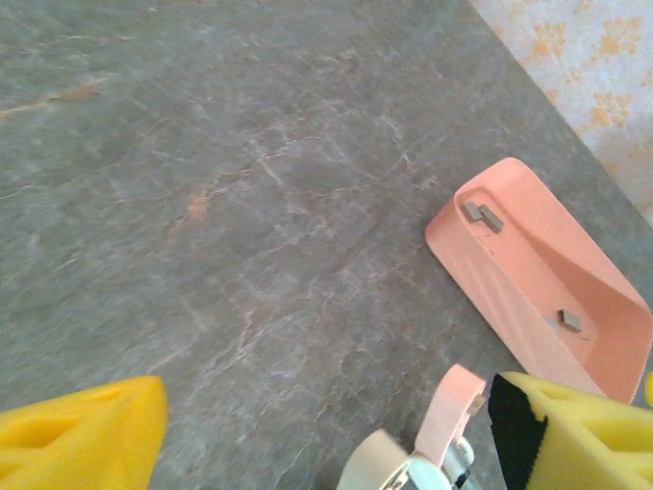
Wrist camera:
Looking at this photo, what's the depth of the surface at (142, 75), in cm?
26.8 centimetres.
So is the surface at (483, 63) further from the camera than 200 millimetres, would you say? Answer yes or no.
Yes.
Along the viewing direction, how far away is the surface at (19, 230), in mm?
190 millimetres.
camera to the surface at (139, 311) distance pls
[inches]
7.7 inches.
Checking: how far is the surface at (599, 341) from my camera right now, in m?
0.344 metres.
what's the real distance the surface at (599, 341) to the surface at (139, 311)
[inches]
14.4 inches.
